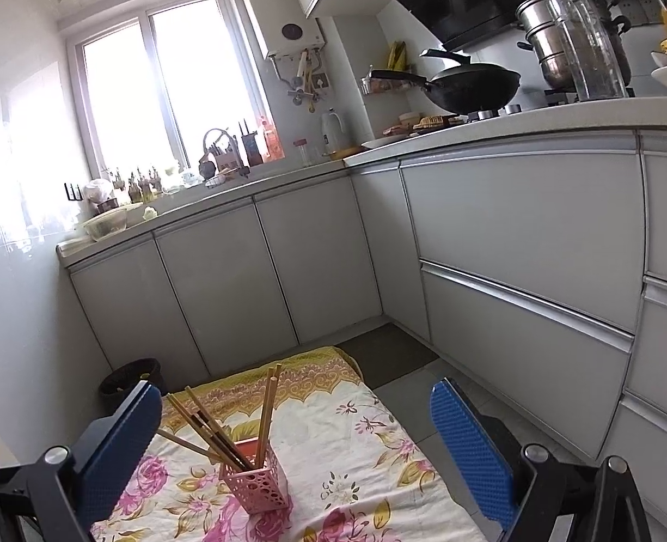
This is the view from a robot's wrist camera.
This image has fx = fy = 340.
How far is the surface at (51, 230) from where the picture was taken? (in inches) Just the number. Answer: 37.6
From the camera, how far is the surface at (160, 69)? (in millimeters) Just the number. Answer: 1545
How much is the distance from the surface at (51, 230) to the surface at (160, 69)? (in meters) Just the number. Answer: 1.209
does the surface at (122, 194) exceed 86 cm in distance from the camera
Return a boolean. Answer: true
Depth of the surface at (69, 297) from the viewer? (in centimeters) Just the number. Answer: 98.8
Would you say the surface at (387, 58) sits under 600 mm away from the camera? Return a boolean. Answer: false
